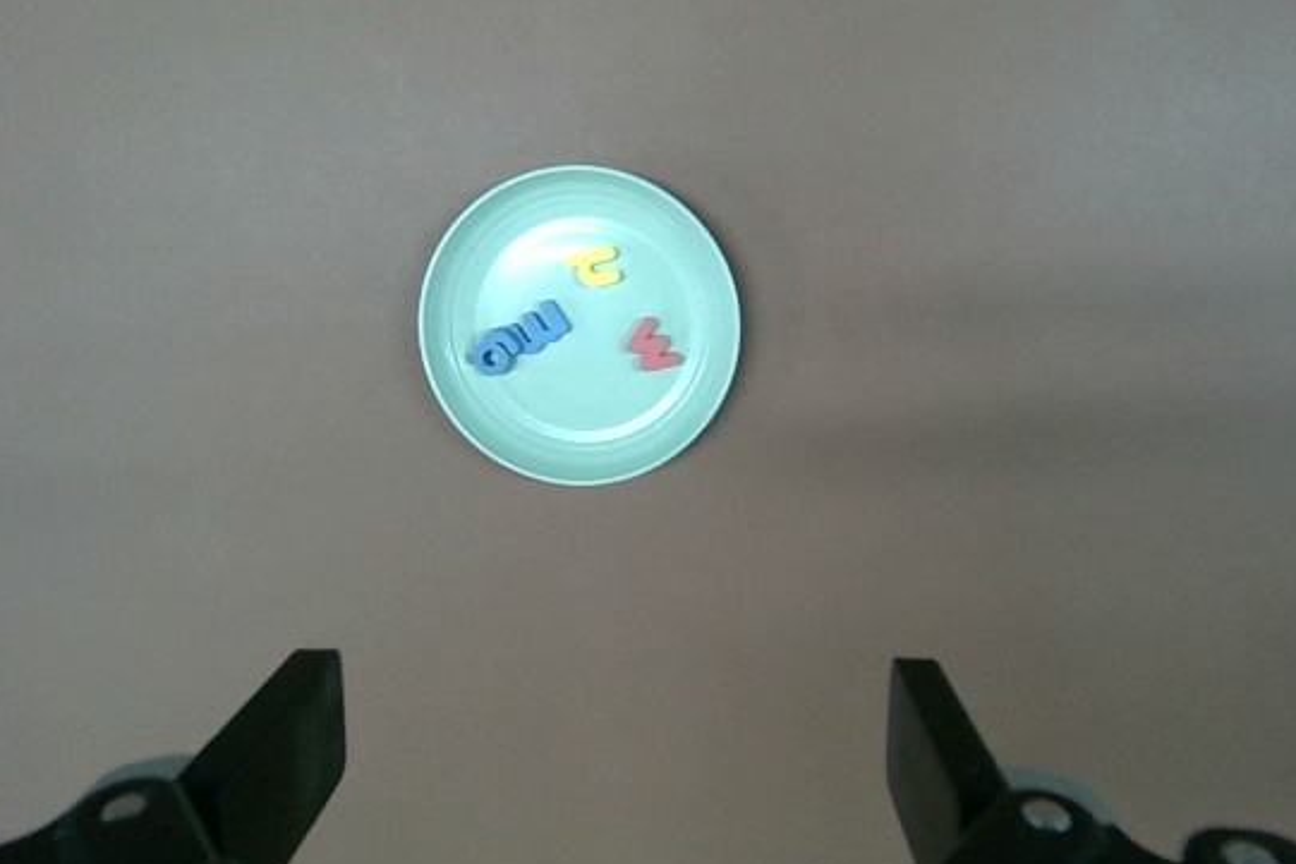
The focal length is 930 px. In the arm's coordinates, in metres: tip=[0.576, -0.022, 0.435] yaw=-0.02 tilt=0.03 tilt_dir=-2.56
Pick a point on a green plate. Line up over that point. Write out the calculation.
Green plate: at (578, 324)
Where the gripper would land: (678, 379)
Error right in the image ≈ -0.063 m
Error up in the image ≈ 0.036 m
Image right, in the arm's axes = (cos(yaw), sin(yaw)) = (cos(-0.02), sin(-0.02)) = (1.000, -0.020)
Image up, in the arm's axes = (-sin(yaw), cos(yaw)) = (0.020, 1.000)
Move = error right * image right + error up * image up = -0.063 * (1.000, -0.020) + 0.036 * (0.020, 1.000) = (-0.062, 0.037) m
Target = tip + move = (0.576, -0.022) + (-0.062, 0.037) = (0.514, 0.015) m
Distance to move = sqrt((-0.062)^2 + 0.037^2) = 0.072 m
Lined up before moving (within 0.02 m)? 0.072 >= 0.02, so no
